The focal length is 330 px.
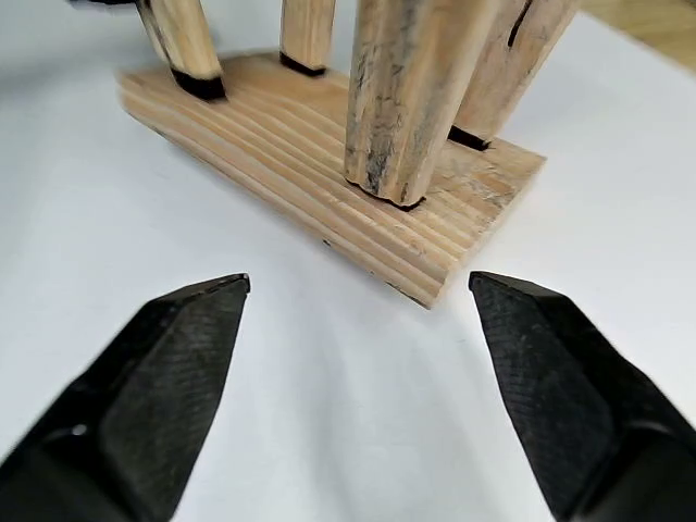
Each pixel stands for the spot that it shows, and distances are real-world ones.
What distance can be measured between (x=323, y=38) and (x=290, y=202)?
0.487 feet

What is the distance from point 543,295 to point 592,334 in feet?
0.043

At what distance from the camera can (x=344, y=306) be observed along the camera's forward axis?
0.587 ft

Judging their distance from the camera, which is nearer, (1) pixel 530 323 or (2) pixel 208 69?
(1) pixel 530 323

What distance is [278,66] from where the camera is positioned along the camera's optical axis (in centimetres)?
24.9

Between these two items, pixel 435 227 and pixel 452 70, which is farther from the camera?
pixel 435 227

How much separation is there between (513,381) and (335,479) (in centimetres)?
9.6

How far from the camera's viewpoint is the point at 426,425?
0.147 m

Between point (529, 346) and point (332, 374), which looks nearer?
point (529, 346)

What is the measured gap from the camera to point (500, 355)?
0.085 m

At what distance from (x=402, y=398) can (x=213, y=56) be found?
0.705 feet

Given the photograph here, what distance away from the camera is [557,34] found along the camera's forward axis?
146 mm

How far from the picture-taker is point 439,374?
159mm

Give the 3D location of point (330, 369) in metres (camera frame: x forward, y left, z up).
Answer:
(0.161, 0.012, -0.047)

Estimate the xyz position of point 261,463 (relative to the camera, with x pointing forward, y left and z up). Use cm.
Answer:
(14.0, 3.9, -8.1)

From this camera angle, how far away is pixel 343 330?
0.172m

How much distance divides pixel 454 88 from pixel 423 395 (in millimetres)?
126

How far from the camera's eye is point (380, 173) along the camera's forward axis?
14.4cm

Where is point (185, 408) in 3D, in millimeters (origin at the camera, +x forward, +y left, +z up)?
(66, 34, -27)

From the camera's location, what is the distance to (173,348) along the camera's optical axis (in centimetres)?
6.3

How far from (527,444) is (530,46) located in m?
0.167

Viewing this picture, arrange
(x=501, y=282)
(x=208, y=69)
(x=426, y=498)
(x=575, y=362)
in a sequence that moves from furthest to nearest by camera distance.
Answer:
(x=208, y=69), (x=426, y=498), (x=501, y=282), (x=575, y=362)

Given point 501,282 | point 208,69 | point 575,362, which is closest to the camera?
point 575,362
